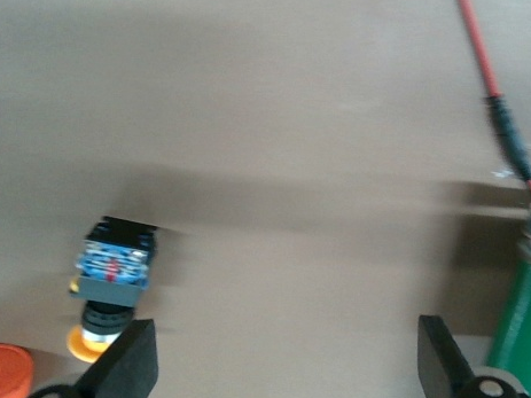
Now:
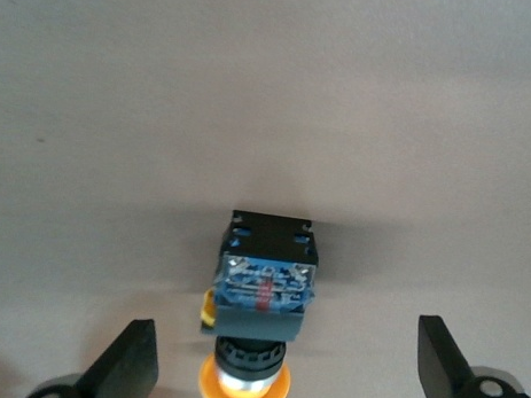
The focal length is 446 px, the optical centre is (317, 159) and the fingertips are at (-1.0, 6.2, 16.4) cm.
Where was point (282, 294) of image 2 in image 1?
[123, 270]
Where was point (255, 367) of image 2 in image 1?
[106, 324]
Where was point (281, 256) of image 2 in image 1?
[123, 243]
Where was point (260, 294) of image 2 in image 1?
[108, 269]
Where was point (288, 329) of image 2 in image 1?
[127, 296]
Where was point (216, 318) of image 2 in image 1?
[79, 285]
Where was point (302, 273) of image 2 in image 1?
[137, 256]
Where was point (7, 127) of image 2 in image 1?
out of view
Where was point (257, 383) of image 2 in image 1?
[109, 337]
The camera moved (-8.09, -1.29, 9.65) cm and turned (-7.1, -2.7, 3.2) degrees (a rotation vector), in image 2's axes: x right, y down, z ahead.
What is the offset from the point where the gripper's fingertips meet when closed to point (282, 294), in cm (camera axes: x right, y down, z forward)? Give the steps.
Same point in image 1: (123, 270)
Lens distortion: small
With the camera's turn undone = (123, 270) rotated by (7.1, 2.7, -3.2) degrees = (156, 221)
Parallax in x = 156 - 282 = -126 px
Pixels from centre = 156 - 317 = -161 px
Depth = (focal length * move right - pixels from centre * move ahead) / parallax = (446 * (-8.09) - (-161) * 9.65) / (-126) = (-3608.14 - (-1553.65)) / (-126) = -2054.49 / (-126) = 16.3 cm
Right of the camera = (x - centre x) * depth / focal length = (282 - 317) * 16.3 / 446 = -1.3 cm
Down from the camera = (y - centre y) * depth / focal length = (294 - 159) * 16.3 / 446 = 4.9 cm
From the fingertips = (right, down, depth) - fingertips = (-1.3, 4.9, 16.3) - (-1.0, 6.2, 16.4) = (-0.3, -1.3, -0.1) cm
If I closed now, would that point be between the fingertips? maybe
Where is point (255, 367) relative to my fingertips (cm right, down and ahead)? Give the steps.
Same point in image 1: (106, 324)
Lens distortion: small
With the camera's turn undone = (106, 324) rotated by (7.1, 2.7, -3.2) degrees = (146, 271)
Parallax in x = 146 - 255 = -109 px
Pixels from centre = 146 - 317 = -171 px
Depth = (focal length * move right - pixels from centre * move ahead) / parallax = (446 * (-8.09) - (-171) * 9.65) / (-109) = (-3608.14 - (-1650.15)) / (-109) = -1957.99 / (-109) = 18.0 cm
Right of the camera = (x - centre x) * depth / focal length = (255 - 317) * 18.0 / 446 = -2.5 cm
Down from the camera = (y - centre y) * depth / focal length = (367 - 159) * 18.0 / 446 = 8.4 cm
From the fingertips = (right, down, depth) - fingertips = (-2.5, 8.4, 18.0) - (-1.0, 6.2, 16.4) = (-1.5, 2.2, 1.6) cm
If I closed now, would that point be between the fingertips? no
